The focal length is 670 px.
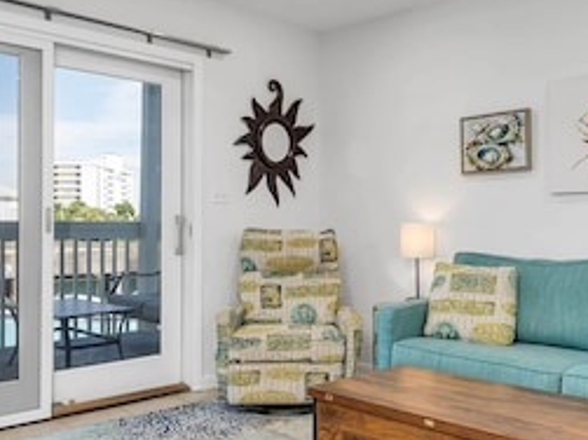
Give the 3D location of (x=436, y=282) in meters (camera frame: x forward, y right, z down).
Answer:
(3.75, 0.82, 0.35)

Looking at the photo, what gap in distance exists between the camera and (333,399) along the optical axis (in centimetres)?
237

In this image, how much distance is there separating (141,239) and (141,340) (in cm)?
65

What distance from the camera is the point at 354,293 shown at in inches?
196

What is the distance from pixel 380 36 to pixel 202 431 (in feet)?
9.59

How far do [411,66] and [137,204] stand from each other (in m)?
2.04

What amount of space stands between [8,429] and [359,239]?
99.1 inches

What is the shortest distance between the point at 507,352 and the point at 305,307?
4.61 ft

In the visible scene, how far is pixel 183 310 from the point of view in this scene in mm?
4559

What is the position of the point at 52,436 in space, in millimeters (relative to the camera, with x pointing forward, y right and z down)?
(3579, -1214, 1113)

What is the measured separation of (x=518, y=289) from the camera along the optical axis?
11.6 ft

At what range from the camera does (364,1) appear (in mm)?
4447

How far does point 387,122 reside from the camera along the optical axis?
472 centimetres

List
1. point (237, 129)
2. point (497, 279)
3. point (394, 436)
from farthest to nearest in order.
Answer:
point (237, 129)
point (497, 279)
point (394, 436)

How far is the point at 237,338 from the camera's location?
3970 millimetres

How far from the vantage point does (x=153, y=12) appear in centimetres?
430

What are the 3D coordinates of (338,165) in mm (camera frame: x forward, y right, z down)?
(5093, 361, -415)

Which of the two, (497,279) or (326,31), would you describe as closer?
(497,279)

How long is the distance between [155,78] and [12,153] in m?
1.06

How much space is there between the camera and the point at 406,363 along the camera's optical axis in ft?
11.4

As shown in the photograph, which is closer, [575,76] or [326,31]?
[575,76]

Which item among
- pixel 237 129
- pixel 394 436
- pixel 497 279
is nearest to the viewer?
pixel 394 436

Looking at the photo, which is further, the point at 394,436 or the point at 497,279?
the point at 497,279
